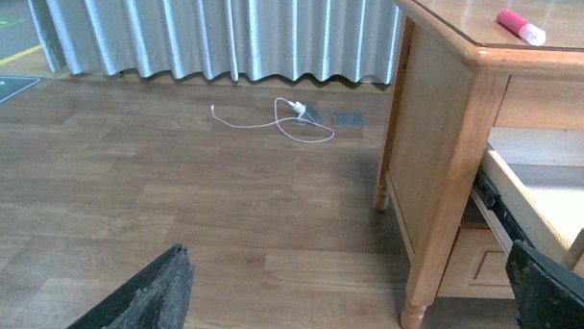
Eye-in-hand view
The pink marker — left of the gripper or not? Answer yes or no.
No.
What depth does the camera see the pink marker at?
Roughly 39.1 cm.
